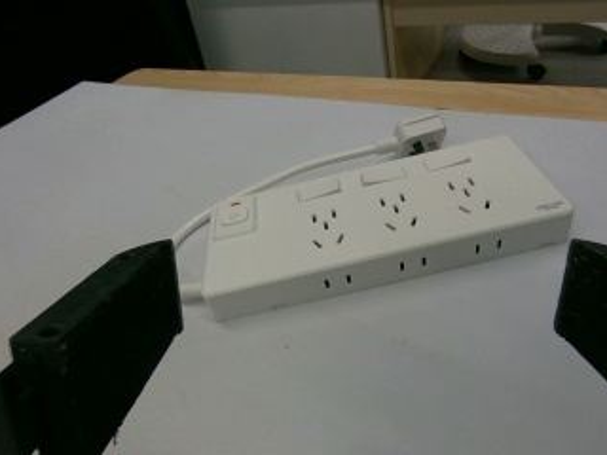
1. In three-dimensional space, how far apart are the power strip near [425, 213] and the plug near [420, 131]? A rough figure will do. Tell me briefly.
The power strip near [425, 213] and the plug near [420, 131] are 0.08m apart.
2. longest dimension the power strip near [425, 213]
A rough figure will do. Tell me briefly.
The longest side of the power strip near [425, 213] is approximately 0.21m.
